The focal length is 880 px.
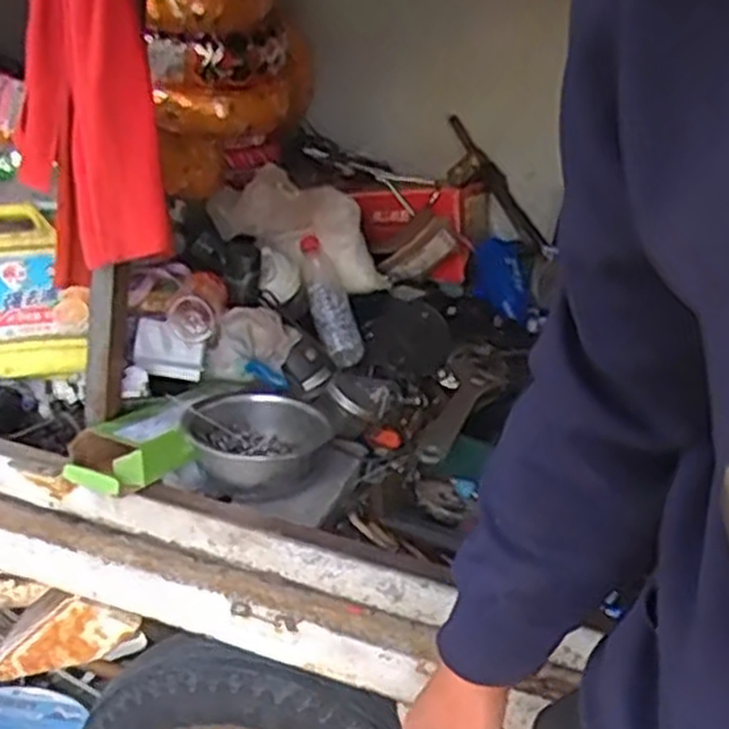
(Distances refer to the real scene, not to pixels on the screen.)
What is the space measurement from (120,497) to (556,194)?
1196 mm

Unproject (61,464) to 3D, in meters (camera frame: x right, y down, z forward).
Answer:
(-0.350, 0.116, 0.999)

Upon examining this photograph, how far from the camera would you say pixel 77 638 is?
1.003m

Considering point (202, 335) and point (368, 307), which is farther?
point (368, 307)

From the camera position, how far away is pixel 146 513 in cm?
98.8

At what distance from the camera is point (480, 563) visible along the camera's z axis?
55.2 cm

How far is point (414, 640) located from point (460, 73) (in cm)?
124.2

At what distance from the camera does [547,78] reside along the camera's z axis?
5.923 feet

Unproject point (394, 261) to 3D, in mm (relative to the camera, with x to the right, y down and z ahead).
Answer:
(49, -166, 1495)

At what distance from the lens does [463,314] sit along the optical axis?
5.048ft

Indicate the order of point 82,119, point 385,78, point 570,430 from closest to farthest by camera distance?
1. point 570,430
2. point 82,119
3. point 385,78

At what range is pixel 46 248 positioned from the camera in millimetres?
1120

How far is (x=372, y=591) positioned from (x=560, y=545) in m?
0.456

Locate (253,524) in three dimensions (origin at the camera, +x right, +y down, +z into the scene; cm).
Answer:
(-12.4, 17.8, 96.6)

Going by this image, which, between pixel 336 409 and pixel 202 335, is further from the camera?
pixel 336 409

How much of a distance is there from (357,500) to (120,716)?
0.397 metres

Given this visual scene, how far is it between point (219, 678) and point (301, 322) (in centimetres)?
57.4

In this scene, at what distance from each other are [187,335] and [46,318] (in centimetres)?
17.4

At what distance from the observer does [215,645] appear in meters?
0.969

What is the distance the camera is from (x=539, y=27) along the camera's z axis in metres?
1.809

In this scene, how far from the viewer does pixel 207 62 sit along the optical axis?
142.3 cm

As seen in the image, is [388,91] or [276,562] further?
[388,91]

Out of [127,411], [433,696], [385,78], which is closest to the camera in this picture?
[433,696]
